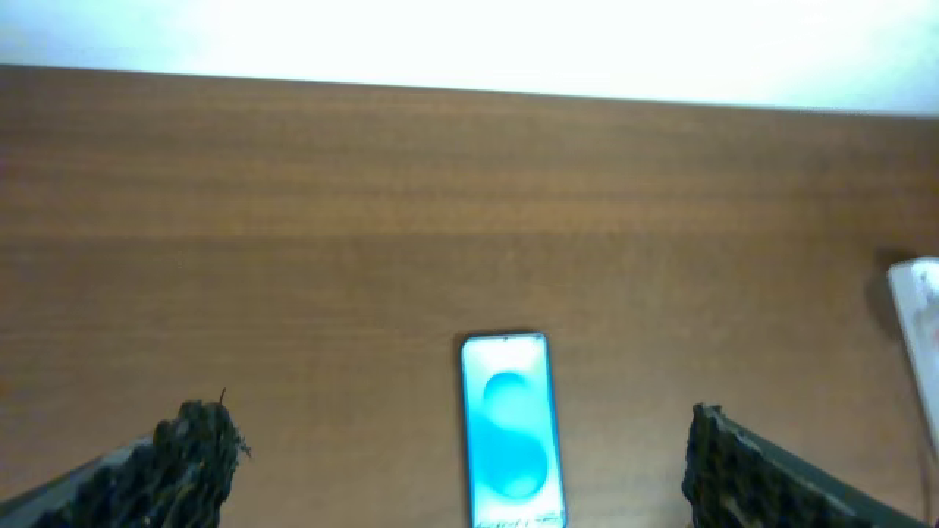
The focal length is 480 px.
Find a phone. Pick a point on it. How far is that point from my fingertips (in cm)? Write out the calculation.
Where the fingertips would meet: at (465, 433), depth ≈ 9.5 cm
Phone: at (514, 452), depth ≈ 38.2 cm
Ahead = object depth − fingertip depth = 38.2 − 9.5 = 28.7 cm
Right of the fingertips ≈ 3.6 cm
Down from the fingertips ≈ 11.7 cm
Total distance = √(ahead² + right² + down²) = √(28.7² + 3.6² + 11.7²) = 31.2 cm
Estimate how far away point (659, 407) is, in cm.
42.6
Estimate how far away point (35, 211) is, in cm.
36.5
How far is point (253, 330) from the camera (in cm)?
37.5
